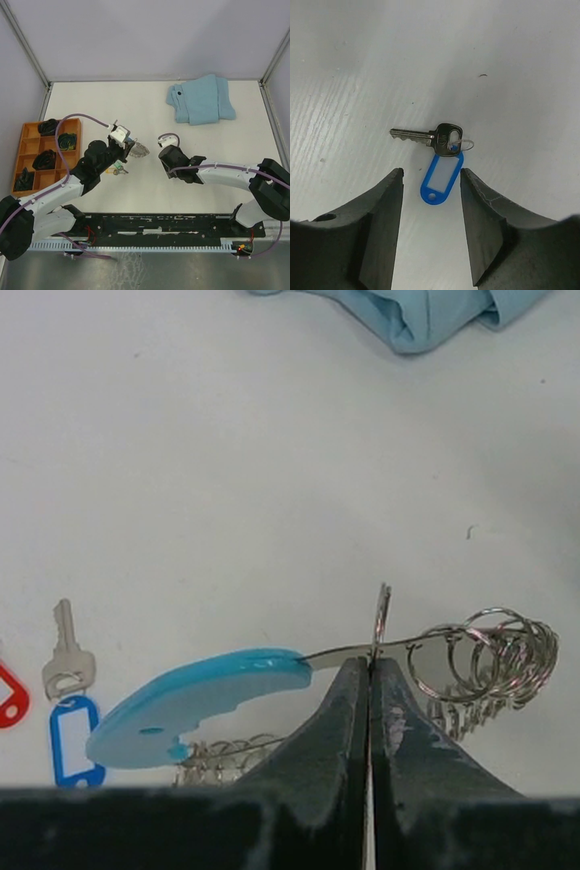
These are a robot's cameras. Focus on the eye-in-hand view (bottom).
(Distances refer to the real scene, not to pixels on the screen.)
How far do you reckon pixel (152, 558) is from pixel (510, 514)? Answer: 19.4 centimetres
Estimate how far pixel (461, 485) lies from pixel (529, 471) in the physical scene. Answer: 4.1 centimetres
I'd like the distance from the camera to pixel (461, 485). Answer: 34.5 centimetres
Determine the distance from pixel (510, 598) to pixel (23, 654). Answer: 24.4 centimetres
Estimate the camera's range to pixel (510, 598). Answer: 30.9 centimetres
